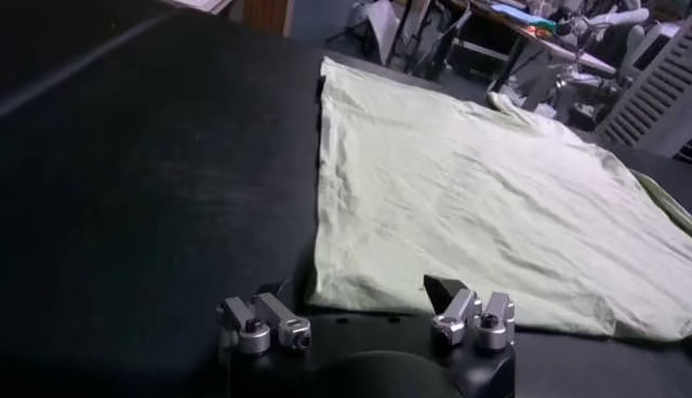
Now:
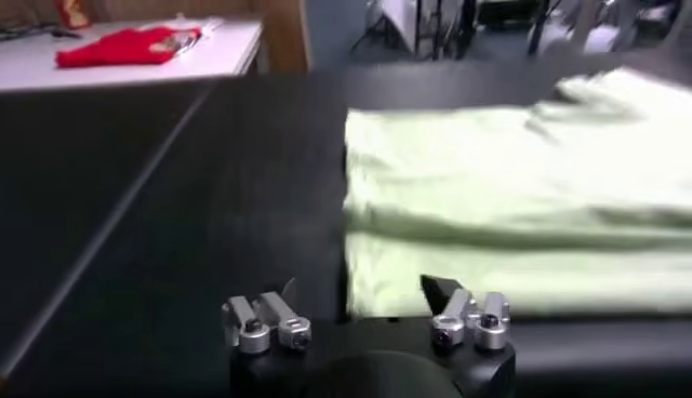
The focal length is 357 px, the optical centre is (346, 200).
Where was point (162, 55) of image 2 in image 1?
out of view
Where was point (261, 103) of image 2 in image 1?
[226, 49]
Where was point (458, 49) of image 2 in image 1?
[426, 78]
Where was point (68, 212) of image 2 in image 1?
out of view
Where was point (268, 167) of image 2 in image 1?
[216, 117]
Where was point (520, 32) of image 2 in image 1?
[481, 84]
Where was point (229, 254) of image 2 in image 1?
[141, 200]
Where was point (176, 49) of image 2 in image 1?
out of view
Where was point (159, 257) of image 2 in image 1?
[43, 179]
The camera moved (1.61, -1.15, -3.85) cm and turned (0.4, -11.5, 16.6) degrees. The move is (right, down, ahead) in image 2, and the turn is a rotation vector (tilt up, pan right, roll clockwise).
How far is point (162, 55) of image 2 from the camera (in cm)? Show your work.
Match in image 1: out of view, so can't triangulate
Estimated depth ≈ 76.8 cm
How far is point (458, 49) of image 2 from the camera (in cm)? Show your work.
Match in image 1: (426, 78)
Lens distortion: small
With the camera's turn undone = (426, 78) rotated by (-0.4, 11.5, -16.6) degrees = (463, 44)
Parallax in x = 463 - 458 = 5 px, too small to triangulate
Estimated depth ≈ 225.0 cm
